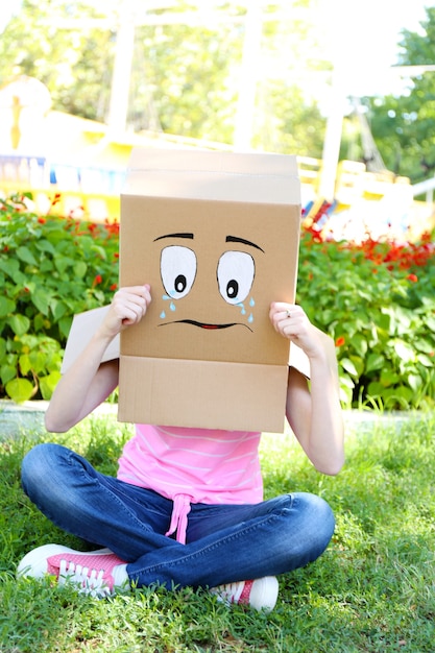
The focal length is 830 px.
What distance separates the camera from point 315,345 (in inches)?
69.7

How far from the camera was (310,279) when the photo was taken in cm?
373

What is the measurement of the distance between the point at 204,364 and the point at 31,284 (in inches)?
62.3

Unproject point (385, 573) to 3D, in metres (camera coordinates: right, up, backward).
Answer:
(0.42, -0.61, -2.05)

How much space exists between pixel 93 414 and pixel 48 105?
23.7ft

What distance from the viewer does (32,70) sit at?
19219 mm

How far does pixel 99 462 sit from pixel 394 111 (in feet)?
83.4

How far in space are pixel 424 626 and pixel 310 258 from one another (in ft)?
7.64

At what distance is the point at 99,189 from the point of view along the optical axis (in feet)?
28.5

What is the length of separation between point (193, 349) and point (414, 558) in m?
0.86

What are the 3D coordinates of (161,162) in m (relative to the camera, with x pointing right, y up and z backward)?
(-0.12, 0.36, -1.81)

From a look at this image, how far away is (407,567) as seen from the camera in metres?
2.05

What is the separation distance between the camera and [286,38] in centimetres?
2027

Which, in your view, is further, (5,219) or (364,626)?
(5,219)

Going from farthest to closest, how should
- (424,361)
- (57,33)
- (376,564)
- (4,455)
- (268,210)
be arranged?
1. (57,33)
2. (424,361)
3. (4,455)
4. (376,564)
5. (268,210)

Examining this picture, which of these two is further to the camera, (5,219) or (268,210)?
(5,219)

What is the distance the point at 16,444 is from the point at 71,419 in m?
0.85

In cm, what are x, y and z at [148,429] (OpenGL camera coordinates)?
(-17, -25, -201)

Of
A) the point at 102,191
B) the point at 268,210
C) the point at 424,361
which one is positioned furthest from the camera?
the point at 102,191

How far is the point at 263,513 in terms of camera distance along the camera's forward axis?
1853 millimetres

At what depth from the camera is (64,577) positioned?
1812 mm

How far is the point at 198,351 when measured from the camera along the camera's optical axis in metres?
1.76

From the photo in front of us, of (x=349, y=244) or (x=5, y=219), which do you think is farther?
(x=349, y=244)
